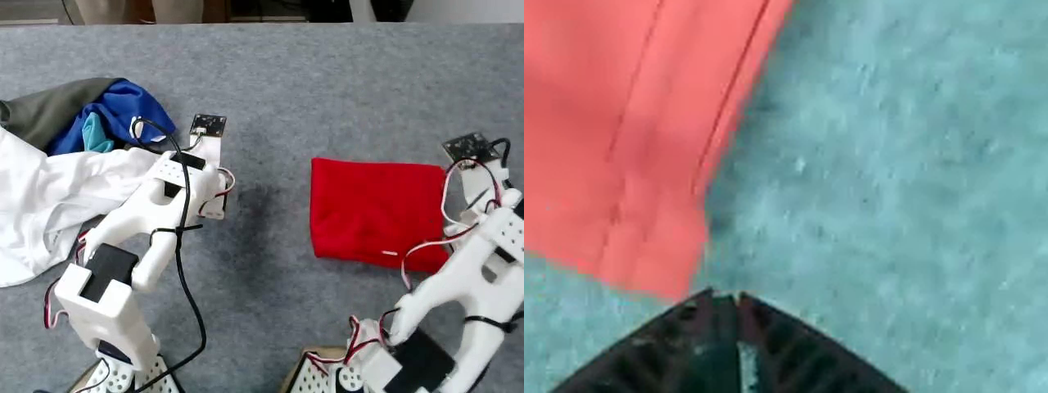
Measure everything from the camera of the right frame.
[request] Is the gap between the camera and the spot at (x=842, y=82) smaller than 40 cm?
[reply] yes
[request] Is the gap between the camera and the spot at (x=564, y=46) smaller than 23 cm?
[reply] yes
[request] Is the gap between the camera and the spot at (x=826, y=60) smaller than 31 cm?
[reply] yes
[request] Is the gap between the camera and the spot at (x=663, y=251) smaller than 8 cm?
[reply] no
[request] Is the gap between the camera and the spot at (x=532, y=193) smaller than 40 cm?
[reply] yes
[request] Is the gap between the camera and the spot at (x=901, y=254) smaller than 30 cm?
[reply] yes
